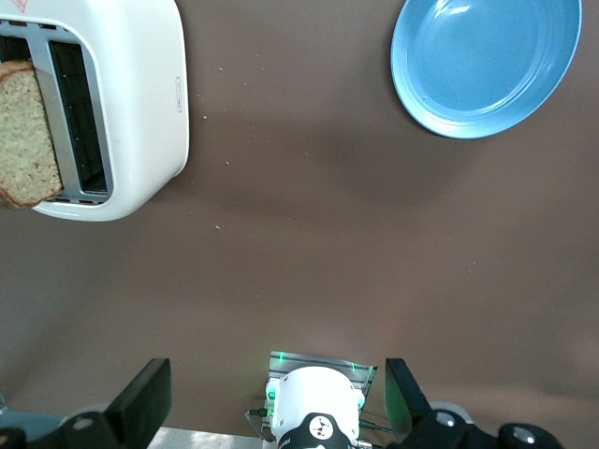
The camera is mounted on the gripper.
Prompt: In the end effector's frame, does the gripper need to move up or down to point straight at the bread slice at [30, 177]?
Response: up

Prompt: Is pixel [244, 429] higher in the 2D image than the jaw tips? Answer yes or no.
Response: No

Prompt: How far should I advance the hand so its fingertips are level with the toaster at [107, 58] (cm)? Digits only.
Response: 13.5

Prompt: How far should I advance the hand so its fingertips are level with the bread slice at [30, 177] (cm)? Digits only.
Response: 14.3

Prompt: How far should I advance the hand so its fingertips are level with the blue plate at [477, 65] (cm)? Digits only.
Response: 27.5

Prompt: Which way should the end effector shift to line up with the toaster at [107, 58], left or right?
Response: left

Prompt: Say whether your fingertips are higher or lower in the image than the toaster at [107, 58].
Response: Lower

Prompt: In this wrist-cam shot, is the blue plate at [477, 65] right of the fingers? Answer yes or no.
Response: Yes

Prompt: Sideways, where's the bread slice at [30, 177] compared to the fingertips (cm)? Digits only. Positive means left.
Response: 21.6

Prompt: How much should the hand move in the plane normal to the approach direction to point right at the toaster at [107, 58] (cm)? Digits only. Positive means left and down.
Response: (14.4, -18.5)

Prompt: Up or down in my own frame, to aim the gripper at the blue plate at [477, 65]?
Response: up

